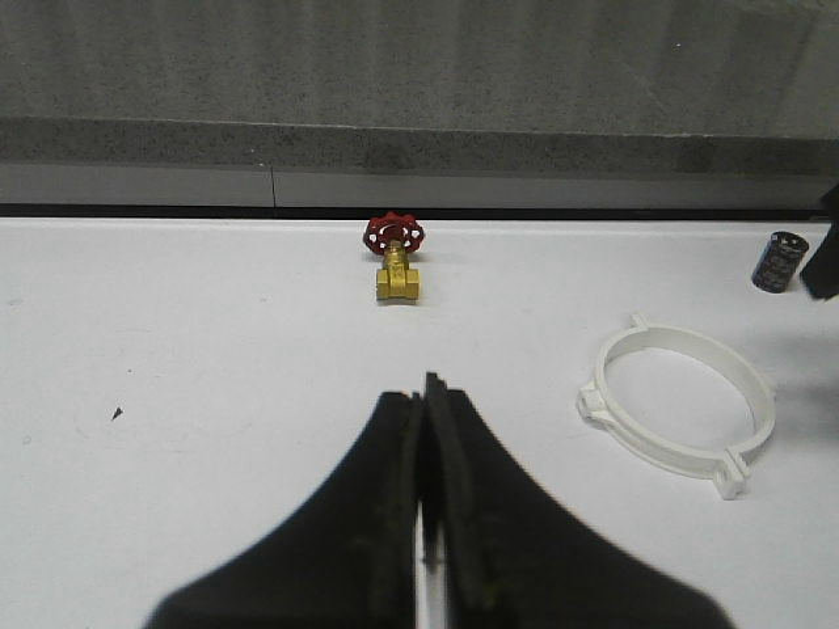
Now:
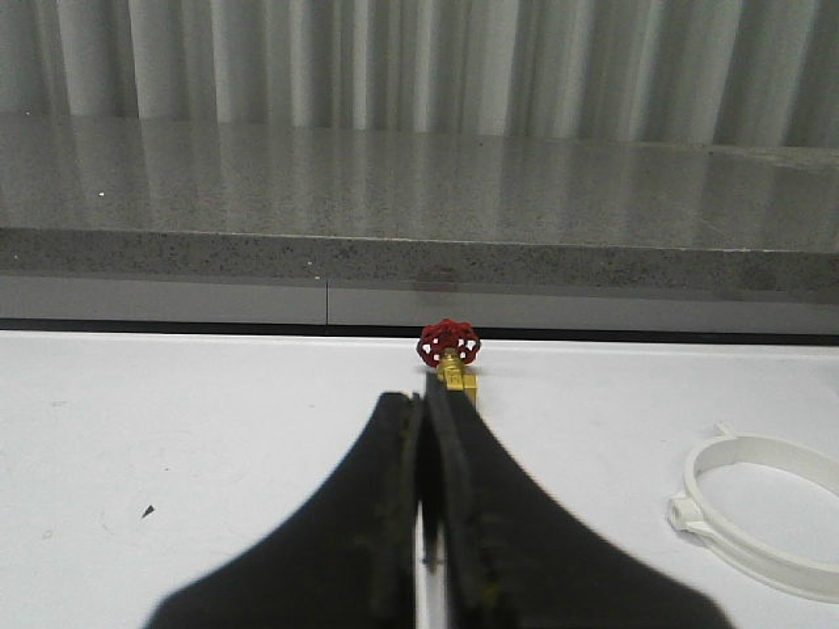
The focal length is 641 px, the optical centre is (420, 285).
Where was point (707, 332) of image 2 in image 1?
[642, 209]
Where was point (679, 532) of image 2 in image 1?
[585, 418]
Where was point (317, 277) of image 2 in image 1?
[261, 163]
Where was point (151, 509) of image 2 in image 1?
[119, 411]
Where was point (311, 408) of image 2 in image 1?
[262, 302]
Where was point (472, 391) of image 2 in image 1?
[414, 285]
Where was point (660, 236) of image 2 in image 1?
[605, 118]
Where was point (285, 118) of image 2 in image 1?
out of view
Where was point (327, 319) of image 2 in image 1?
[274, 201]
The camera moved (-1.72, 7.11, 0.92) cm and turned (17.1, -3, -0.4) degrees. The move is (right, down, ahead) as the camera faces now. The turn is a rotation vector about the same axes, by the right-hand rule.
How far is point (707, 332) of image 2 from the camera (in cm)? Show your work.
In image 1: (642, 209)
Lens distortion: small
Without the rotation = (642, 209) rotated by (-17.1, 3, 0.4) degrees = (683, 404)
Disparity in y = 404 − 332 = 72 px
Pixels from centre = 404 − 285 = 119 px
Depth = (focal length × move down − pixels from centre × move ahead) / disparity = (641 × 7.11 − 119 × 0.92) / 72 = (4557.51 − 109.48) / 72 = 4448.03 / 72 = 61.8 cm
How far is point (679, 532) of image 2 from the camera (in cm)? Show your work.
In image 1: (585, 418)
Lens distortion: small
Without the rotation = (585, 418) rotated by (-17.1, 3, 0.4) degrees = (642, 644)
Disparity in y = 644 − 532 = 112 px
Pixels from centre = 644 − 285 = 359 px
Depth = (focal length × move down − pixels from centre × move ahead) / disparity = (641 × 7.11 − 359 × 0.92) / 112 = (4557.51 − 330.28) / 112 = 4227.23 / 112 = 37.7 cm
